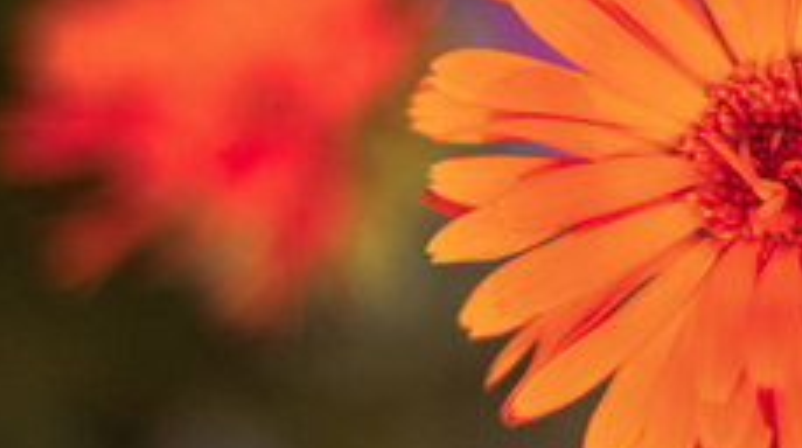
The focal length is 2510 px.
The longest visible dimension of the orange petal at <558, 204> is 2 cm.
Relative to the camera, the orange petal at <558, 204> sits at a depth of 19 cm.
